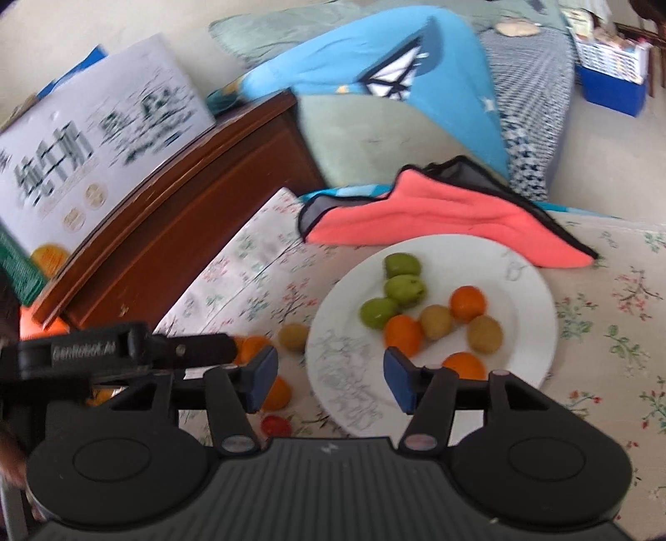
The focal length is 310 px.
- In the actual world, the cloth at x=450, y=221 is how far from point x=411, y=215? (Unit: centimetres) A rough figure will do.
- About 4 cm apart.
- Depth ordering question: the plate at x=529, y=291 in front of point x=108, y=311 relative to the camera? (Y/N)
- Y
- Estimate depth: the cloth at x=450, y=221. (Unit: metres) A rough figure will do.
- 0.30 m, roughly.
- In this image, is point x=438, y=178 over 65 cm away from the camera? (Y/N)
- N
